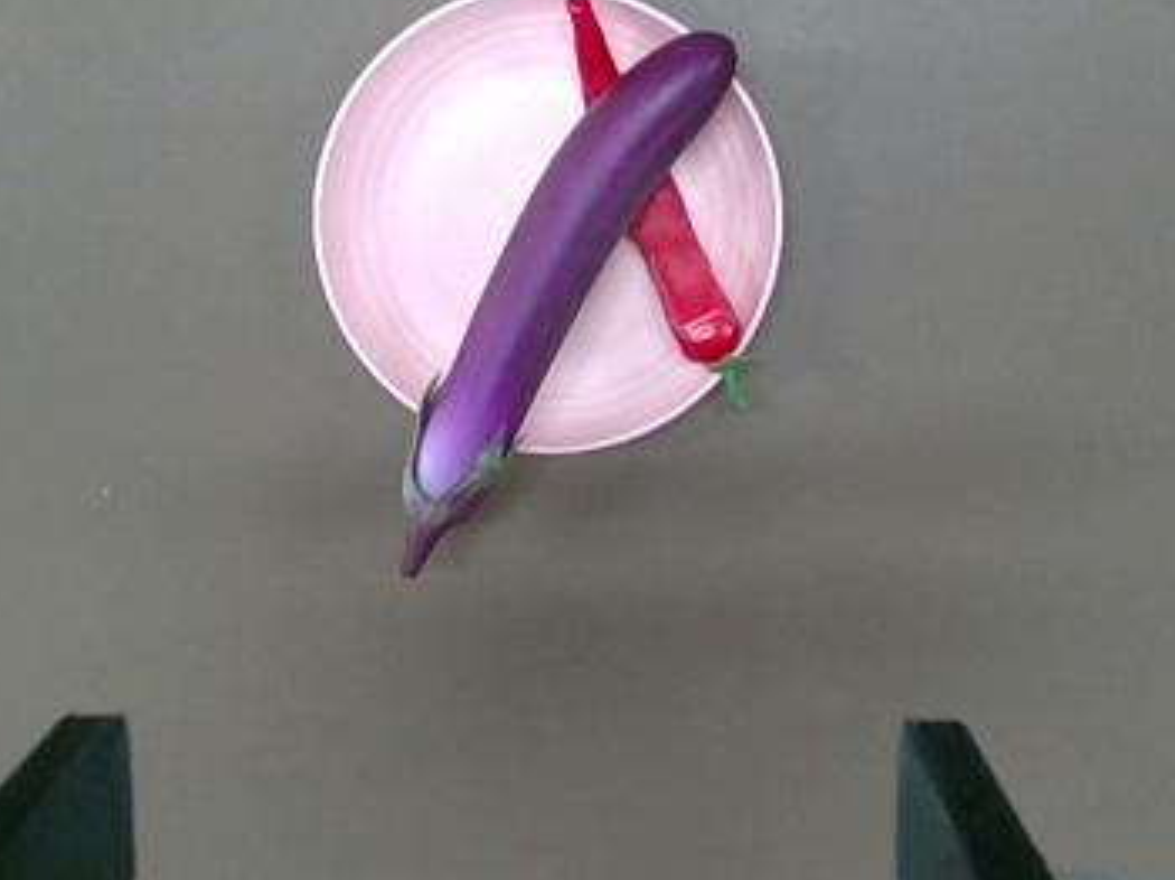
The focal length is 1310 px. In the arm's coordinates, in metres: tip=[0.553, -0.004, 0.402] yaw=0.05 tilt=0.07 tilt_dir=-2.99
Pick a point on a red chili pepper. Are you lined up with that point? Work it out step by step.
Red chili pepper: at (699, 310)
Where the gripper would land: (643, 313)
Offset right in the image ≈ 0.024 m
Offset up in the image ≈ 0.005 m
Image right, in the arm's axes = (cos(yaw), sin(yaw)) = (cos(0.05), sin(0.05)) = (0.999, 0.050)
Image up, in the arm's axes = (-sin(yaw), cos(yaw)) = (-0.050, 0.999)
Move = offset right * image right + offset up * image up = 0.024 * (0.999, 0.050) + 0.005 * (-0.050, 0.999) = (0.024, 0.006) m
New position = tip + move = (0.553, -0.004) + (0.024, 0.006) = (0.577, 0.002) m
Length of the move = sqrt(0.024^2 + 0.006^2) = 0.025 m
Lined up (within 0.02 m)? 0.025 >= 0.02, so no
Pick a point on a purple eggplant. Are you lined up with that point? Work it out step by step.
Purple eggplant: at (639, 125)
Where the gripper would land: (643, 313)
Offset right in the image ≈ 0.001 m
Offset up in the image ≈ 0.080 m
Image right, in the arm's axes = (cos(yaw), sin(yaw)) = (cos(0.05), sin(0.05)) = (0.999, 0.050)
Image up, in the arm's axes = (-sin(yaw), cos(yaw)) = (-0.050, 0.999)
Move = offset right * image right + offset up * image up = 0.001 * (0.999, 0.050) + 0.080 * (-0.050, 0.999) = (-0.003, 0.080) m
New position = tip + move = (0.553, -0.004) + (-0.003, 0.080) = (0.550, 0.076) m
Length of the move = sqrt((-0.003)^2 + 0.080^2) = 0.080 m
Lined up (within 0.02 m)? 0.080 >= 0.02, so no
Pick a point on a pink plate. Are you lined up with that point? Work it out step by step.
Pink plate: at (451, 122)
Where the gripper would land: (643, 313)
Offset right in the image ≈ -0.083 m
Offset up in the image ≈ 0.083 m
Image right, in the arm's axes = (cos(yaw), sin(yaw)) = (cos(0.05), sin(0.05)) = (0.999, 0.050)
Image up, in the arm's axes = (-sin(yaw), cos(yaw)) = (-0.050, 0.999)
Move = offset right * image right + offset up * image up = -0.083 * (0.999, 0.050) + 0.083 * (-0.050, 0.999) = (-0.087, 0.079) m
New position = tip + move = (0.553, -0.004) + (-0.087, 0.079) = (0.466, 0.075) m
Length of the move = sqrt((-0.087)^2 + 0.079^2) = 0.118 m
Lined up (within 0.02 m)? 0.118 >= 0.02, so no
